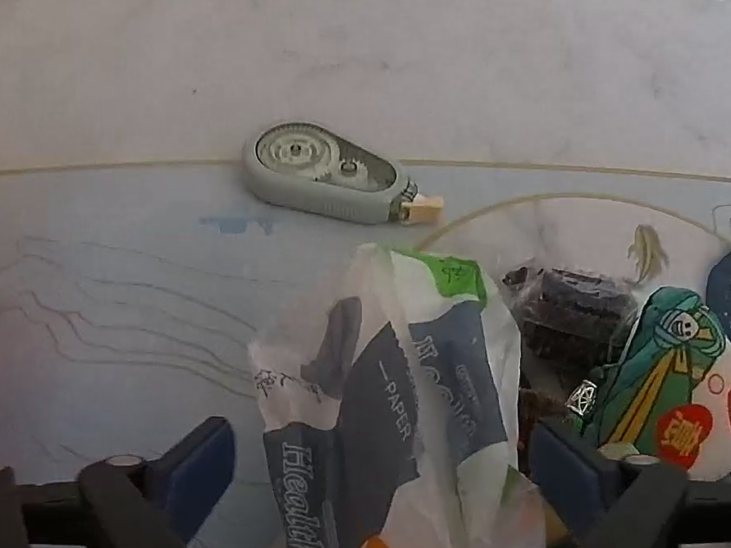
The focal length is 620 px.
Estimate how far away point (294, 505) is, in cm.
12.5
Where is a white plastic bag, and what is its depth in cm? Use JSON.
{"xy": [386, 380], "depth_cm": 13.4}
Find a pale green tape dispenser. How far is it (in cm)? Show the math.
Position in the image: (295, 165)
Endpoints: (243, 152), (417, 192)
Size in pixels = √((417 - 243)² + (192 - 152)²) = 179 px
Actual size ≈ 8.2 cm
Depth = focal length · actual size / size in pixels = 620 · 8.2 / 179 = 28.4 cm
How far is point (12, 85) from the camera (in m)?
0.330
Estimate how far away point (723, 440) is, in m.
0.178
